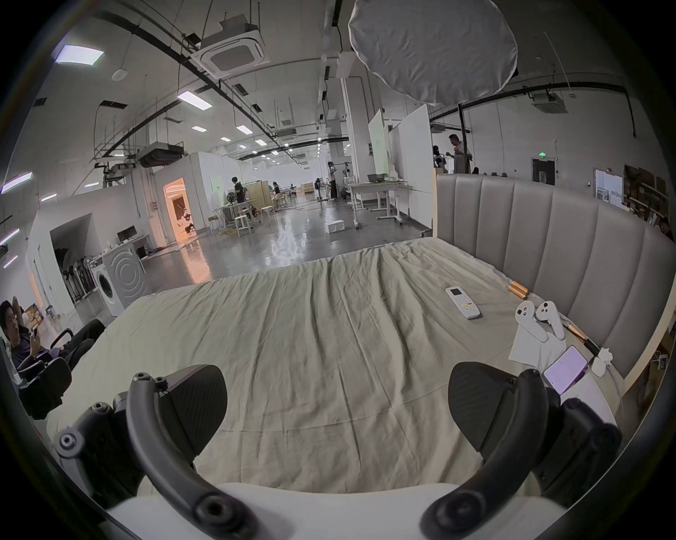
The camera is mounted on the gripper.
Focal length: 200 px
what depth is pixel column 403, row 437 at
About 24 centimetres

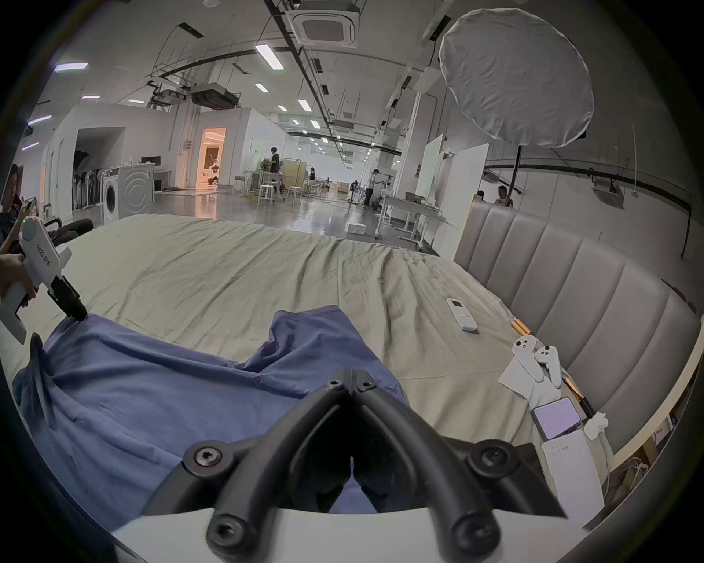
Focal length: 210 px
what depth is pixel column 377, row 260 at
About 77 centimetres

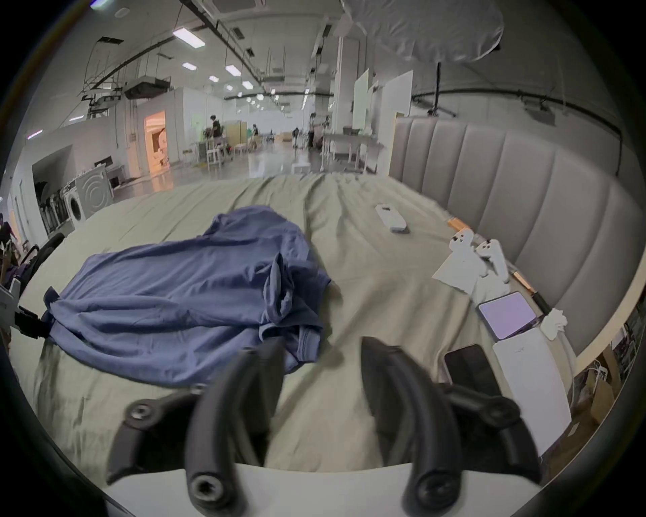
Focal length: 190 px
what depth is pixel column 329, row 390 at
About 16 centimetres

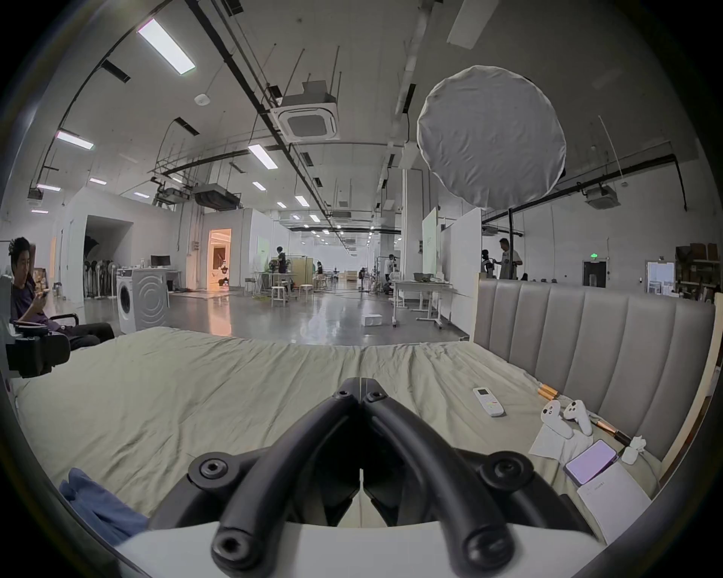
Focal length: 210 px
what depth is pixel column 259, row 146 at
About 343 centimetres

